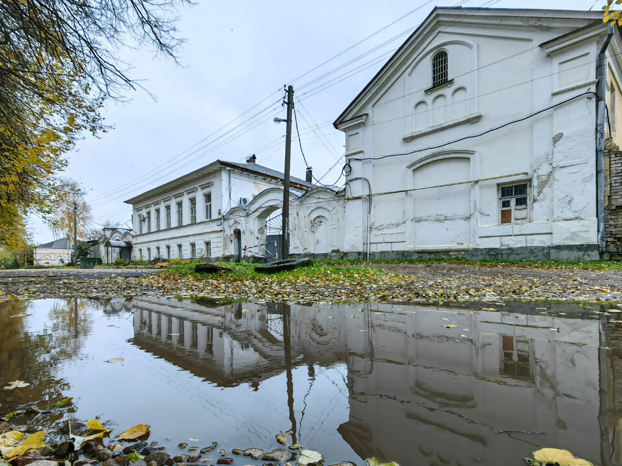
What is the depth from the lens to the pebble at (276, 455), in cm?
139.5
